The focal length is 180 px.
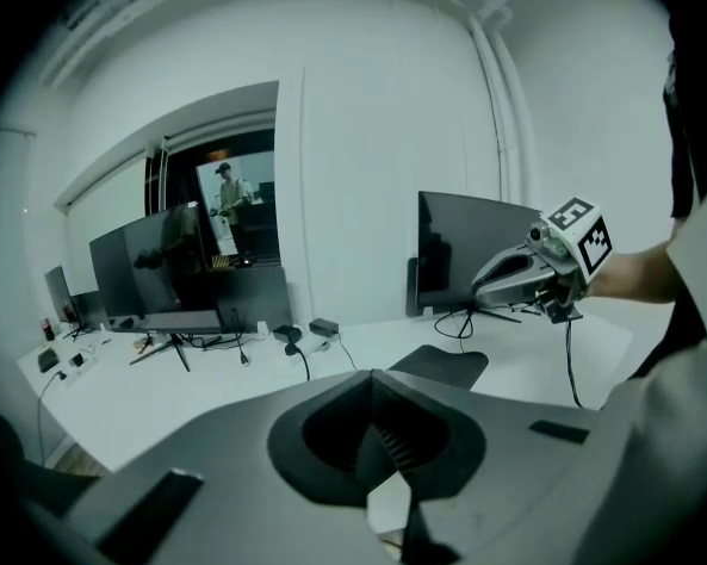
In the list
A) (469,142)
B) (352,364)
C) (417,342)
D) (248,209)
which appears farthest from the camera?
(248,209)

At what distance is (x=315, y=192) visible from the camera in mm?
635

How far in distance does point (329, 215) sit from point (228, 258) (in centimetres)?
77.6

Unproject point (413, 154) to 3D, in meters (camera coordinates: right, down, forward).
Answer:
(0.242, -0.540, 0.637)

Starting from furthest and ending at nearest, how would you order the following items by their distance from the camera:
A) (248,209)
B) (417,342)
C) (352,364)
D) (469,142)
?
(248,209)
(469,142)
(417,342)
(352,364)

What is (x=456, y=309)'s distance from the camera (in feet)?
2.310

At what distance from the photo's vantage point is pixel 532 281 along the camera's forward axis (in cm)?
15.4

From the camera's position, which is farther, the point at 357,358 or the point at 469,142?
the point at 469,142

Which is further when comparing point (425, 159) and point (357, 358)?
point (425, 159)

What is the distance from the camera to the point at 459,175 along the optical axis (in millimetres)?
681

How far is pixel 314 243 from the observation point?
0.681 metres

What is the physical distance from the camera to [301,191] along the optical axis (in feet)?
2.039

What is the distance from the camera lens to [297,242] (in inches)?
25.95

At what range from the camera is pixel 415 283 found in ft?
2.121

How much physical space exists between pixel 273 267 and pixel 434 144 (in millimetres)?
837

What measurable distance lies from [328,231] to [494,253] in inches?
24.76

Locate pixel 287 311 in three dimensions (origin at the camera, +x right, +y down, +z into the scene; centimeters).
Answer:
(-23.9, 10.6, 63.3)

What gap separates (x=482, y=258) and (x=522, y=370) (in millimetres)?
387

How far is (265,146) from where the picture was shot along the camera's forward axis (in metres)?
0.763

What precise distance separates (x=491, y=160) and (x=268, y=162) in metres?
1.160

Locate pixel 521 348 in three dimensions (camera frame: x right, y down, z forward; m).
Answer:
(0.531, 0.212, 0.417)

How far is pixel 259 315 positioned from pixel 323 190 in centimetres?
52.5
